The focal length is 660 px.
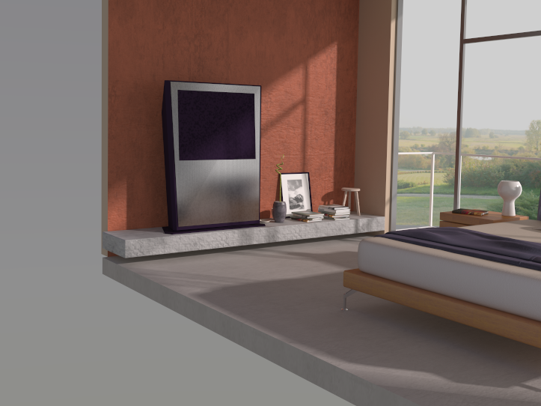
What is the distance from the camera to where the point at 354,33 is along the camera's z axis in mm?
8658

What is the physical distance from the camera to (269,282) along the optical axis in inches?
237

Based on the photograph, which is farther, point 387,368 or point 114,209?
point 114,209

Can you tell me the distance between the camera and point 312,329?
4.70 meters

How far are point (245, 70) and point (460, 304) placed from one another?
4339 mm

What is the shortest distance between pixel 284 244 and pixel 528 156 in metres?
19.5

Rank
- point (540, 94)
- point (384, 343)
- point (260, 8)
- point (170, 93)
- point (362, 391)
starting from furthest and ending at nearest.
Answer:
1. point (540, 94)
2. point (260, 8)
3. point (170, 93)
4. point (384, 343)
5. point (362, 391)

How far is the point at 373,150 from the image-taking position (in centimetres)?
861

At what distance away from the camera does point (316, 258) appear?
7.13 meters

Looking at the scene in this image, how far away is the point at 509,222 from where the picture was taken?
610cm

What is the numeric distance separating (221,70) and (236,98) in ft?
1.70

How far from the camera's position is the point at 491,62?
24556 mm

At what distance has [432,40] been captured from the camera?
24574mm

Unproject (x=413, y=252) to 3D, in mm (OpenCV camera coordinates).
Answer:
(992, 344, 4668)

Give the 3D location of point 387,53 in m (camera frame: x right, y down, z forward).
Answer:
(1.47, -1.88, 8.31)

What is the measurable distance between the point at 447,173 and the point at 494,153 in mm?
1832

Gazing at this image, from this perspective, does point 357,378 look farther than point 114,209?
No

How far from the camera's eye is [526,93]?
24599 millimetres

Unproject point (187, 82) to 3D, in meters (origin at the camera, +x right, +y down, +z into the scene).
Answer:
(-0.87, -1.27, 6.87)

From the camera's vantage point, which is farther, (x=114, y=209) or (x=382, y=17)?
(x=382, y=17)

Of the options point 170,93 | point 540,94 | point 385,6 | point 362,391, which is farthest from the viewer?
point 540,94

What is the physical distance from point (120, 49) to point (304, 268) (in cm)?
294

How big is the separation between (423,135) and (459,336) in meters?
21.2
